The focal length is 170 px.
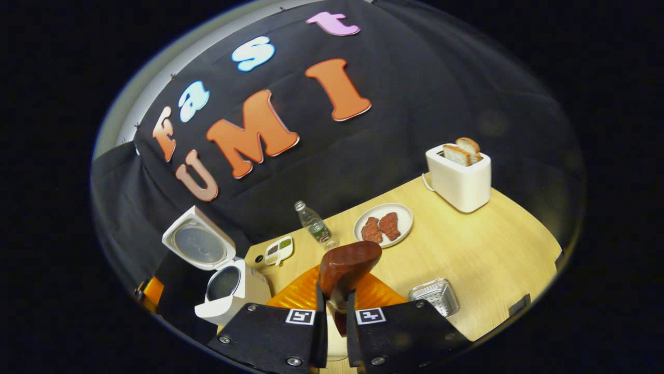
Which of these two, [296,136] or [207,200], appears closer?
[296,136]

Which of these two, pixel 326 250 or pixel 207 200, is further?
pixel 207 200

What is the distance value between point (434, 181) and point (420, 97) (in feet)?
1.33

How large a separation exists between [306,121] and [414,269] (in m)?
0.64

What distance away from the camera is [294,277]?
49.2 centimetres

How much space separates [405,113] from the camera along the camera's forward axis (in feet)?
1.85

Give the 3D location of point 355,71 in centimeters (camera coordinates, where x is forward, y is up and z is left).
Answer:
(48.0, 51.9, -8.2)

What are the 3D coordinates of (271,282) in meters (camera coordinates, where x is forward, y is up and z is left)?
(0.508, -0.392, 0.234)

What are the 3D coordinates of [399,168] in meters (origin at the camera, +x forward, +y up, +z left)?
(0.676, 0.109, -0.283)

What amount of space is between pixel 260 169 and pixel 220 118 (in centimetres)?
32.5

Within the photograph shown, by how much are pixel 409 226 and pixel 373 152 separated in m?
0.36

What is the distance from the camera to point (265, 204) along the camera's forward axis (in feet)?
2.45

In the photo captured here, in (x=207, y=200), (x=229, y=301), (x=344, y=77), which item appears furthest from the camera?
(x=207, y=200)

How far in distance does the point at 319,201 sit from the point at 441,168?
1.705 feet

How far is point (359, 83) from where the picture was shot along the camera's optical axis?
50.6 cm

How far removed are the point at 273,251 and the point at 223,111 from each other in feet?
2.41

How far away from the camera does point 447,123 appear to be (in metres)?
0.57

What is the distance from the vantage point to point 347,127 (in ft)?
1.94

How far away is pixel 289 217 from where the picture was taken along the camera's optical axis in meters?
0.79

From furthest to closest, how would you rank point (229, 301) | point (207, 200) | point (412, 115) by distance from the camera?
point (207, 200)
point (412, 115)
point (229, 301)

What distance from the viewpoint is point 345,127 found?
59.1cm

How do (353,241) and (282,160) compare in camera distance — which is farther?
(282,160)

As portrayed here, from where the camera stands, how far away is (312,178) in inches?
27.18
